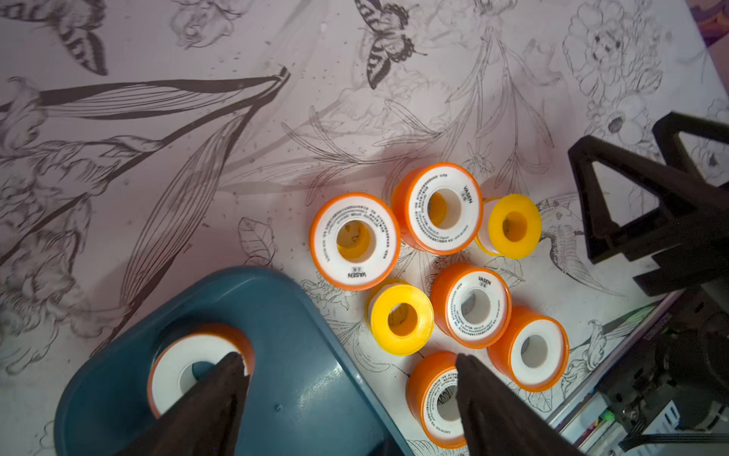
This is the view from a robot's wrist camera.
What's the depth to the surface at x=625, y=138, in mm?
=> Roughly 294 millimetres.
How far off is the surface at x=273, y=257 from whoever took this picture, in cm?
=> Roughly 22.7 centimetres.
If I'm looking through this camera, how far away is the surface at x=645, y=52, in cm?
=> Roughly 29.6 centimetres.
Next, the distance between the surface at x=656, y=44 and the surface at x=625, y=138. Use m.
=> Roughly 0.111 metres.
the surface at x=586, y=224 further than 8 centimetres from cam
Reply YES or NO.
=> YES.
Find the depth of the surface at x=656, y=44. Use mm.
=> Roughly 299 millimetres.
